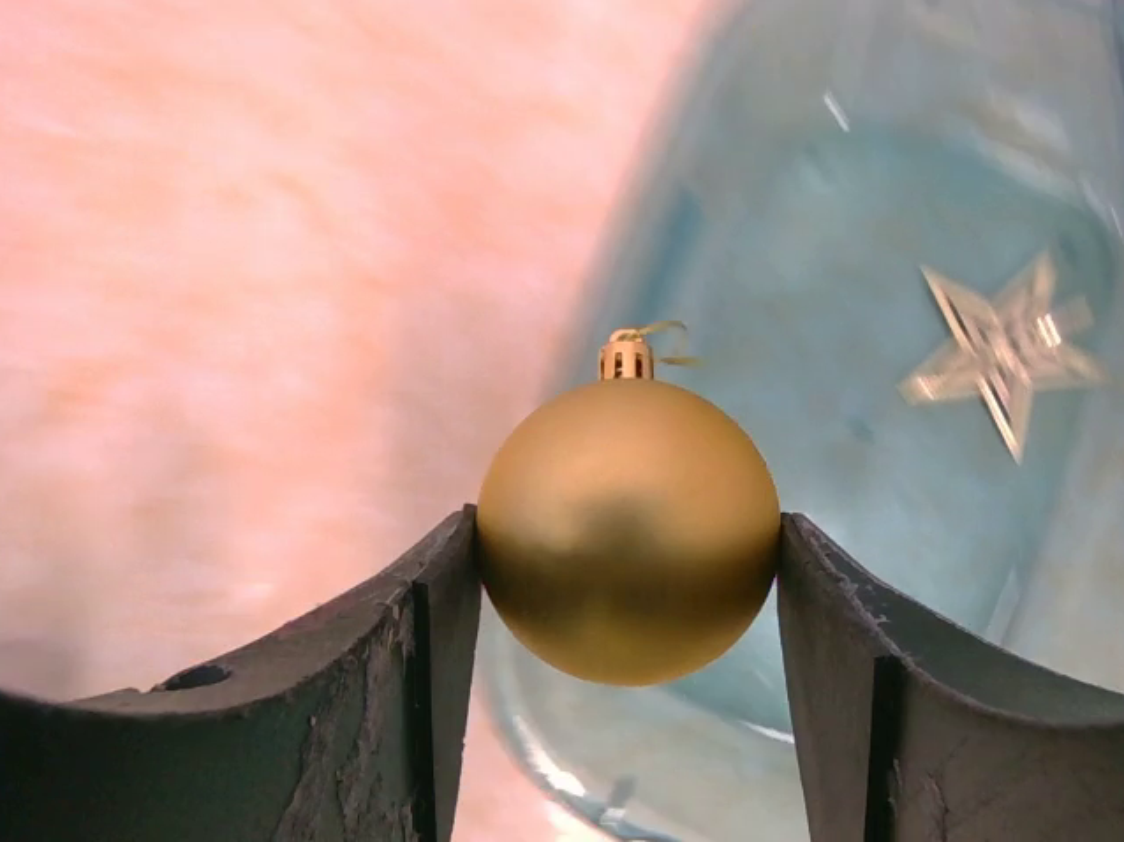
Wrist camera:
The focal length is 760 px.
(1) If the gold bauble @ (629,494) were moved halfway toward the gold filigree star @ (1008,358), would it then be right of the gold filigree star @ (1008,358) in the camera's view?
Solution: No.
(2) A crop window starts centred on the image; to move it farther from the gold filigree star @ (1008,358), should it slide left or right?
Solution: Left.
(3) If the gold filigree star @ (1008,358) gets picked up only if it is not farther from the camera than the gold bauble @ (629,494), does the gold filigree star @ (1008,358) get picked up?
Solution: No.
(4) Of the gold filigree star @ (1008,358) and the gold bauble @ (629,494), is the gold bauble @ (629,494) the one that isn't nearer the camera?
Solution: No.
